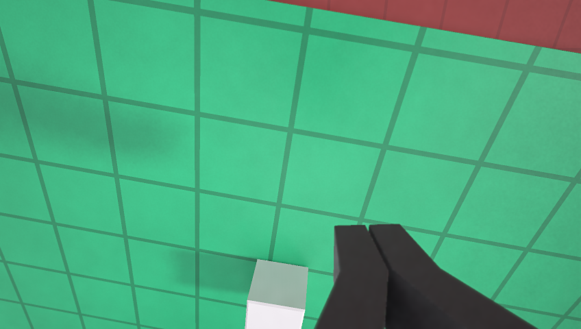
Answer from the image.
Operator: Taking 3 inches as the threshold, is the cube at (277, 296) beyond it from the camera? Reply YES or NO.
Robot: YES
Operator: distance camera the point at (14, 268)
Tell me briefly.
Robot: I'd say 8.8 inches.
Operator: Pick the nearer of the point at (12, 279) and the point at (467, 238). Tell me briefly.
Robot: I'd say the point at (467, 238).
